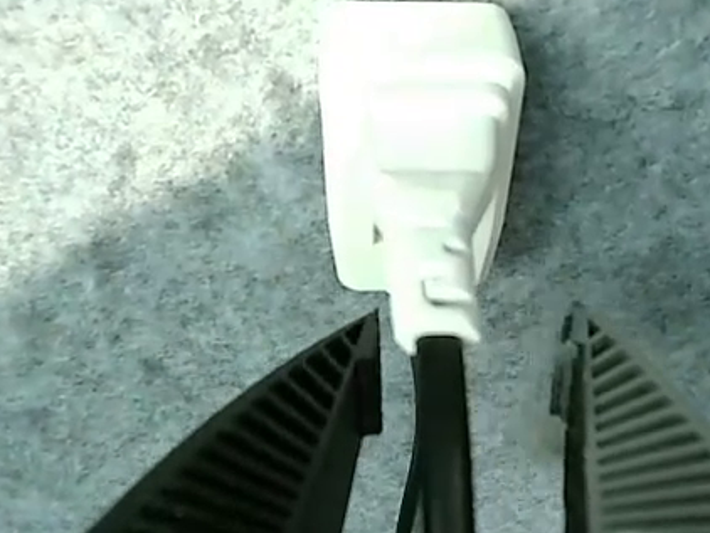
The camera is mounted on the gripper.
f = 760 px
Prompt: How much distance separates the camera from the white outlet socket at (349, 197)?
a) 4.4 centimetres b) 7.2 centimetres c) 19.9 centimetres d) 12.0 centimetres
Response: d

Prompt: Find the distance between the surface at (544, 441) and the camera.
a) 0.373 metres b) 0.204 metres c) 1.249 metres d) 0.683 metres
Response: b

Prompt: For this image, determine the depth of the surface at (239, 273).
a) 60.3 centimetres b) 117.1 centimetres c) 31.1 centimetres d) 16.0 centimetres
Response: d

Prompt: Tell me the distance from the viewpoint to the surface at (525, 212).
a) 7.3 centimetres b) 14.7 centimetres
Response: b

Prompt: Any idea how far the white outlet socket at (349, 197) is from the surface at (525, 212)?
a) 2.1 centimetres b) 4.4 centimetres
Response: b

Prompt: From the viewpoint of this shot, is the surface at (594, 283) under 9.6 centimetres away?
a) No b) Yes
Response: a

